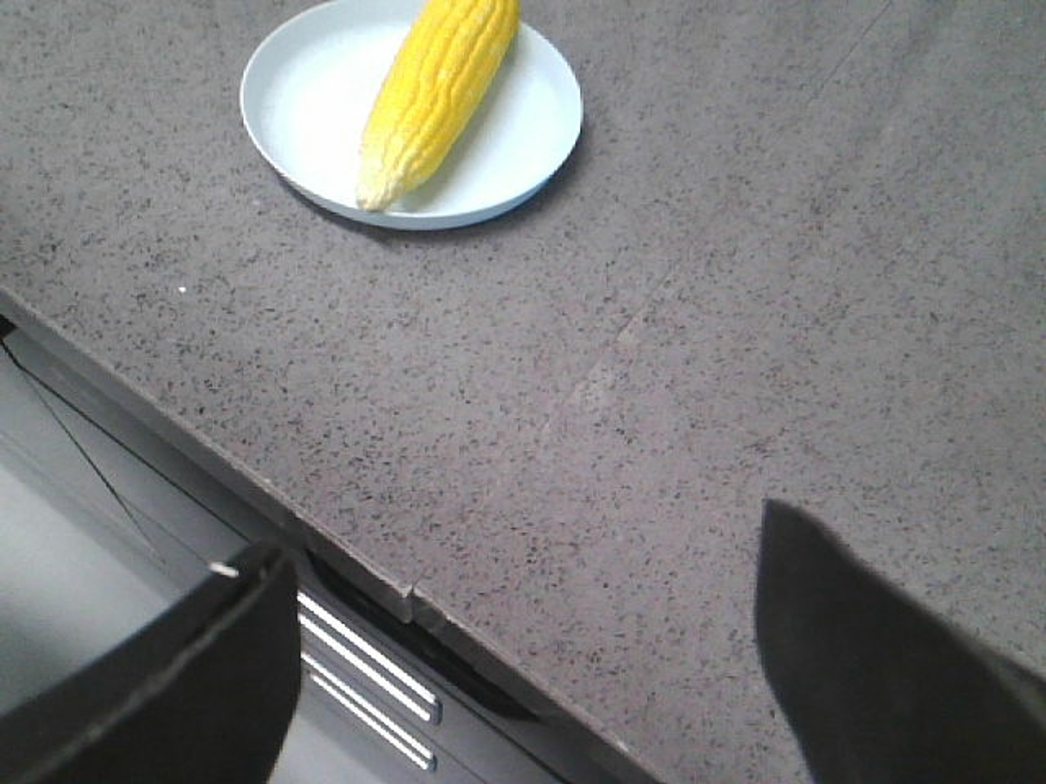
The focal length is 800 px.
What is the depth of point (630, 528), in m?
0.337
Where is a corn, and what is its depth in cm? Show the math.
Pixel: (451, 53)
Opposite edges: (385, 75), (467, 119)
Size in pixels = √((467 - 385)² + (119 - 75)²) = 93 px
Real size ≈ 4.6 cm
Depth = focal length · real size / size in pixels = 800 · 4.6 / 93 = 39.6 cm
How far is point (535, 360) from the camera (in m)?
0.378
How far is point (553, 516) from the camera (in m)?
0.336
